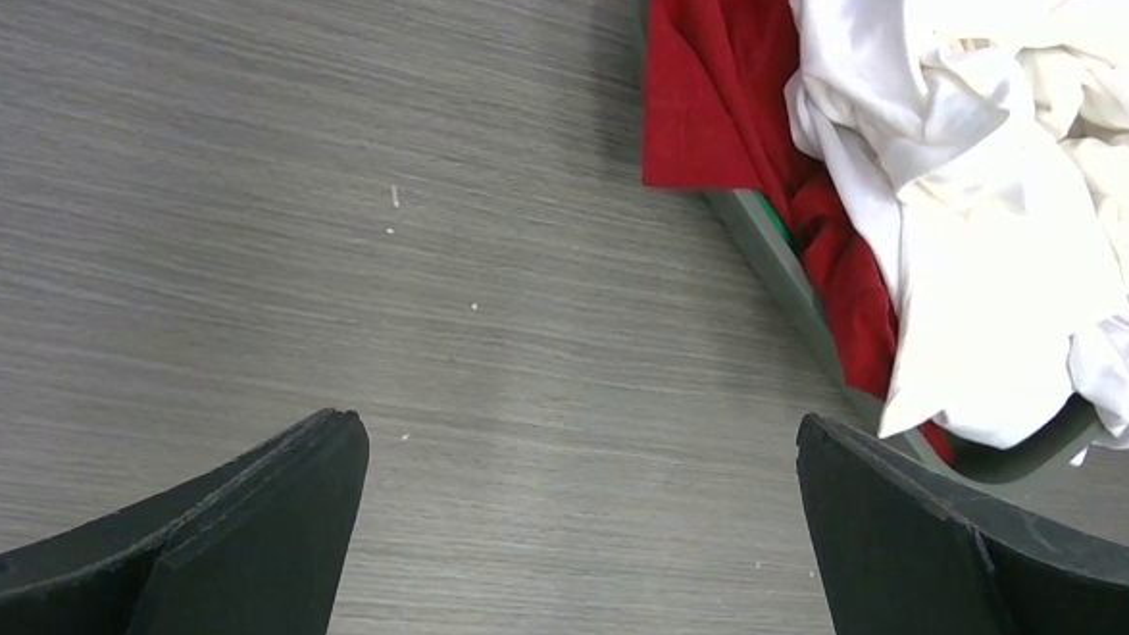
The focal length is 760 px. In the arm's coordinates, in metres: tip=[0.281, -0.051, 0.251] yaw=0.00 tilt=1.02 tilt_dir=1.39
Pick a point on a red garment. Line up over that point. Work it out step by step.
Red garment: at (724, 43)
Where the gripper would land: (448, 424)
Offset right in the picture: about 0.115 m
Offset up in the picture: about 0.176 m
Picture right, in the arm's axes = (cos(yaw), sin(yaw)) = (cos(0.00), sin(0.00)) = (1.000, 0.000)
Picture up, in the arm's axes = (-sin(yaw), cos(yaw)) = (0.000, 1.000)
Move = offset right * picture right + offset up * picture up = 0.115 * (1.000, 0.000) + 0.176 * (0.000, 1.000) = (0.115, 0.176) m
New position = tip + move = (0.281, -0.051) + (0.115, 0.176) = (0.396, 0.125) m
Length of the move = sqrt(0.115^2 + 0.176^2) = 0.210 m
Lined up to begin with (within 0.02 m)? 0.210 >= 0.02, so no
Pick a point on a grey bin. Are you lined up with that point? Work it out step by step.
Grey bin: at (741, 210)
Where the gripper would land: (448, 424)
Offset right in the picture: about 0.131 m
Offset up in the picture: about 0.102 m
Picture right, in the arm's axes = (cos(yaw), sin(yaw)) = (cos(0.00), sin(0.00)) = (1.000, 0.000)
Picture up, in the arm's axes = (-sin(yaw), cos(yaw)) = (0.000, 1.000)
Move = offset right * picture right + offset up * picture up = 0.131 * (1.000, 0.000) + 0.102 * (0.000, 1.000) = (0.131, 0.102) m
New position = tip + move = (0.281, -0.051) + (0.131, 0.102) = (0.412, 0.051) m
Length of the move = sqrt(0.131^2 + 0.102^2) = 0.166 m
Lined up (within 0.02 m)? 0.166 >= 0.02, so no
